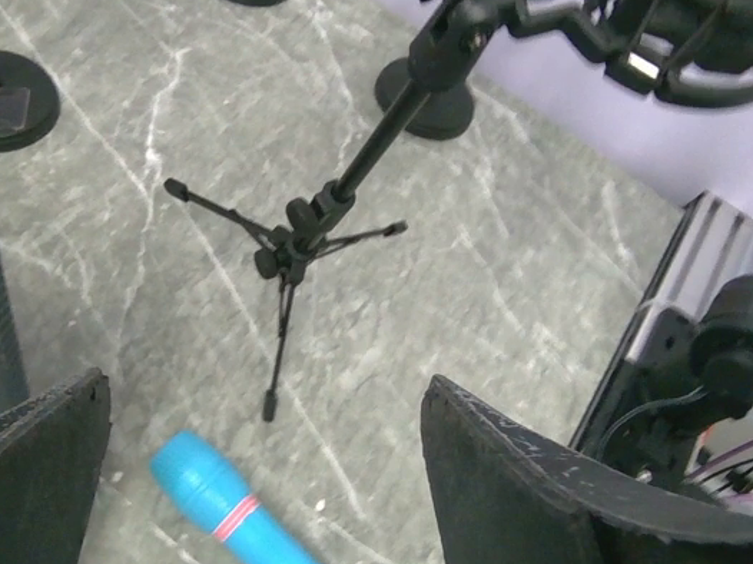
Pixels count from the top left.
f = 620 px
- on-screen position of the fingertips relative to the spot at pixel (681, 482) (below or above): Above.
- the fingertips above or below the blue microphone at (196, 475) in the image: Above.
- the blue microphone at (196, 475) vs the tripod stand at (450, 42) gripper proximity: The tripod stand.
